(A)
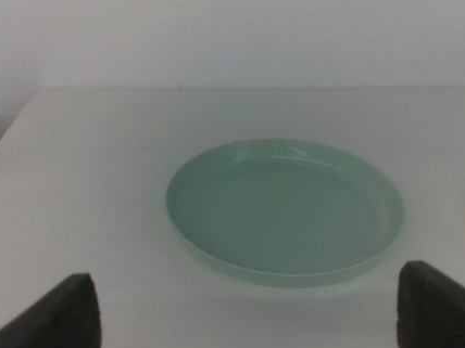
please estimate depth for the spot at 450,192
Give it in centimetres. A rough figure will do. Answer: From the lens, the spot at 450,192 is about 44 centimetres away.
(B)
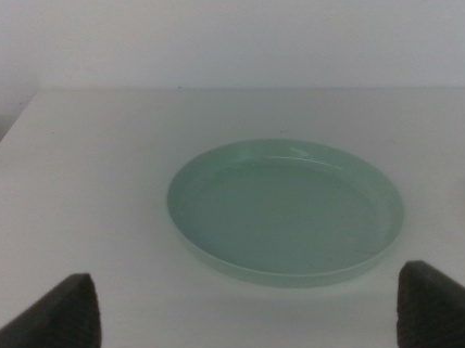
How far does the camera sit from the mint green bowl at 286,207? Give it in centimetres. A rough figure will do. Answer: From where the picture was taken, the mint green bowl at 286,207 is about 41 centimetres away.
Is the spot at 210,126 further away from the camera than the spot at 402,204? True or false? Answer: True
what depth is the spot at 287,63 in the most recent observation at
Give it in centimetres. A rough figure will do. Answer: The distance from the camera to the spot at 287,63 in the most recent observation comes out to 62 centimetres.
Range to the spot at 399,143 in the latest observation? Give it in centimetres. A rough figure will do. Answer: Measured from the camera, the spot at 399,143 in the latest observation is 52 centimetres away.
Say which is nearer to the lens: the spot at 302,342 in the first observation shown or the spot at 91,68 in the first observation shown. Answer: From the camera's viewpoint, the closer of the spot at 302,342 in the first observation shown and the spot at 91,68 in the first observation shown is the spot at 302,342 in the first observation shown.
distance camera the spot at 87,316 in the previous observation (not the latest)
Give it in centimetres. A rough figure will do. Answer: The camera sees the spot at 87,316 in the previous observation (not the latest) at a depth of 11 centimetres.
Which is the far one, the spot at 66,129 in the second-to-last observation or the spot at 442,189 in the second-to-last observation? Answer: Between the spot at 442,189 in the second-to-last observation and the spot at 66,129 in the second-to-last observation, the one that lies farther from the camera is the spot at 66,129 in the second-to-last observation.
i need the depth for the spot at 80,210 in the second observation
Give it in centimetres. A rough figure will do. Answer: The camera sees the spot at 80,210 in the second observation at a depth of 41 centimetres.
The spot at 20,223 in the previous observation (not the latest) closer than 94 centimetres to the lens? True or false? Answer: True
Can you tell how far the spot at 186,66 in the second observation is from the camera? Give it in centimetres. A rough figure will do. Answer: From where the picture was taken, the spot at 186,66 in the second observation is about 62 centimetres away.
